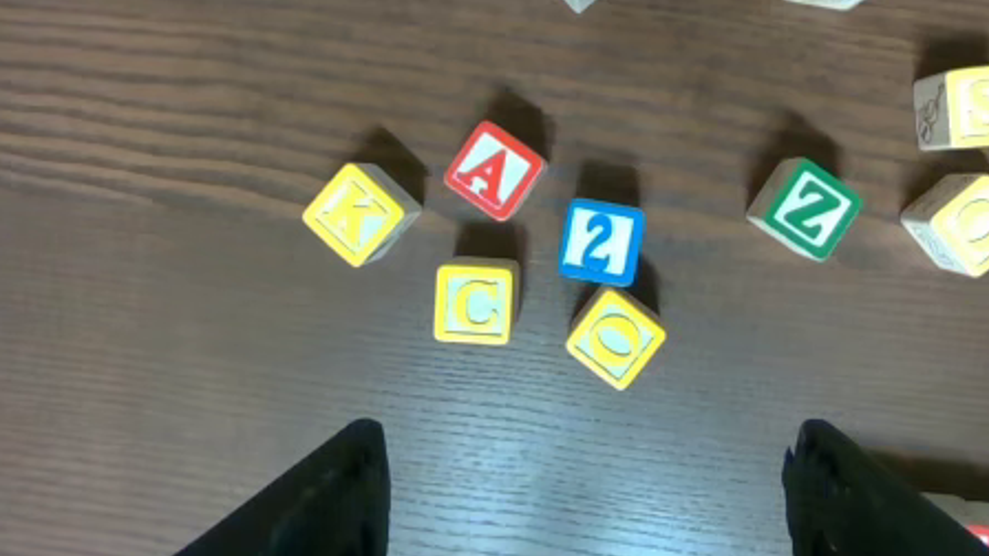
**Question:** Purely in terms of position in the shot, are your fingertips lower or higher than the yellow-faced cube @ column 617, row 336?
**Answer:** In the shot, the fingertips appear lower than the yellow-faced cube @ column 617, row 336.

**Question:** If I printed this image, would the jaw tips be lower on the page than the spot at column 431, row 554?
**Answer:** No.

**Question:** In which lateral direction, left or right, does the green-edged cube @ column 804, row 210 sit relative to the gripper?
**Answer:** Going by the photo, right.

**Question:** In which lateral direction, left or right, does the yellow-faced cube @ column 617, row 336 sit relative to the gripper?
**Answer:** Going by the photo, right.

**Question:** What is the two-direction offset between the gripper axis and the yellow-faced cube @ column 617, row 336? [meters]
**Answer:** It's 0.01 meters right and 0.10 meters down in the gripper's frame.

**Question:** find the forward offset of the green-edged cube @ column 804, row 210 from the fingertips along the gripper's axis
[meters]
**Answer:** 0.18 meters in the pointing direction.

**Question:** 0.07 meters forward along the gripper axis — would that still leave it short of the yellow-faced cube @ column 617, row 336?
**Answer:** yes

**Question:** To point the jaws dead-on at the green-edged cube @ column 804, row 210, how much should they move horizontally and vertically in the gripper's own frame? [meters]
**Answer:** The in-plane displacement from the gripper axis to the green-edged cube @ column 804, row 210 amounts to 0.09 meters right and 0.05 meters down.

